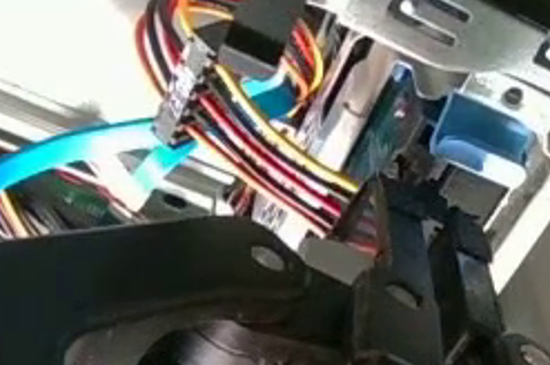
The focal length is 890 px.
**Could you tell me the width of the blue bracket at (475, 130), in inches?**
0.5 inches

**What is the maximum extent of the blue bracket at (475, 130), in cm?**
1.7 centimeters

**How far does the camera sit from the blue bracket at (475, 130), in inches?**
5.9 inches

